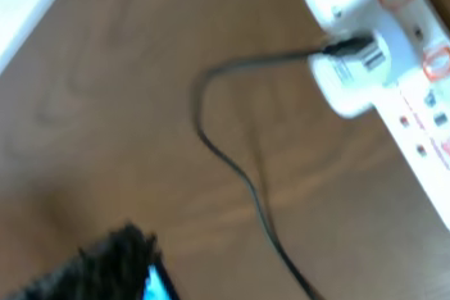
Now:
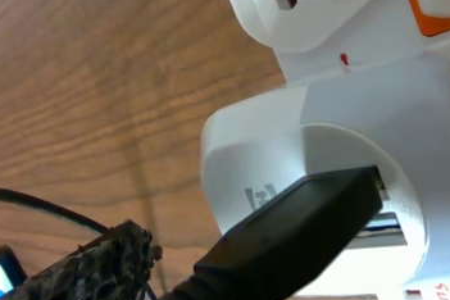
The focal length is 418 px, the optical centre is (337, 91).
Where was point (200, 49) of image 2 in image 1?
[294, 60]
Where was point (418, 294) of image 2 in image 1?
[410, 128]
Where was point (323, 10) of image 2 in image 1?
[351, 13]
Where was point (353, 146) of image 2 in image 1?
[367, 35]
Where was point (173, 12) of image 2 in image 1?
[279, 45]
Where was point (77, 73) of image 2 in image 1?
[221, 96]
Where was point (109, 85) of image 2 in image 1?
[241, 96]
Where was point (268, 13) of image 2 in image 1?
[330, 20]
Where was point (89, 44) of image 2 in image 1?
[230, 76]
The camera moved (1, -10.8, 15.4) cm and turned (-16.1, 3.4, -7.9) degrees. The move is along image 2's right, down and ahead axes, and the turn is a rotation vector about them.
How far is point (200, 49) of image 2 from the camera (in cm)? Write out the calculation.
Same point in image 1: (294, 60)
Lens distortion: small
With the camera's turn undone = (294, 60) rotated by (16.1, -3.4, 7.9) degrees = (279, -72)
Parallax in y = -72 - 49 = -121 px
Pixels from centre = -72 - 91 = -163 px
Depth = (focal length × move down - pixels from centre × move ahead) / parallax = (418 × (-10.8) - (-163) × 15.4) / (-121) = (-4514.4 - (-2510.2)) / (-121) = -2004.2 / (-121) = 16.6 cm
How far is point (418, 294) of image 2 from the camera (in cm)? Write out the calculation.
Same point in image 1: (410, 128)
Lens distortion: small
With the camera's turn undone = (410, 128) rotated by (16.1, -3.4, 7.9) degrees = (388, 18)
Parallax in y = 18 - 294 = -276 px
Pixels from centre = 18 - 91 = -73 px
Depth = (focal length × move down - pixels from centre × move ahead) / parallax = (418 × (-10.8) - (-73) × 15.4) / (-276) = (-4514.4 - (-1124.2)) / (-276) = -3390.2 / (-276) = 12.3 cm
